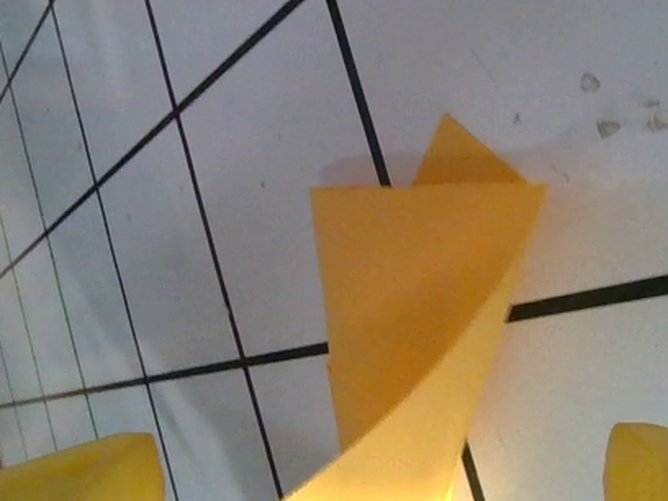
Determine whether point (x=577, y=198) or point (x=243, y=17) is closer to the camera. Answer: point (x=577, y=198)
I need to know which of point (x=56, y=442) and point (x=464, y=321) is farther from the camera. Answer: point (x=56, y=442)
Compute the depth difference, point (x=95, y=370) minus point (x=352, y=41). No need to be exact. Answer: 21 centimetres
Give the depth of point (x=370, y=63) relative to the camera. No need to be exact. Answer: 17 centimetres
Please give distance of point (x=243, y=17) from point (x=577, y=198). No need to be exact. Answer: 13 centimetres
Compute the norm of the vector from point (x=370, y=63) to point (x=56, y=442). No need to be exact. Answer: 42 centimetres
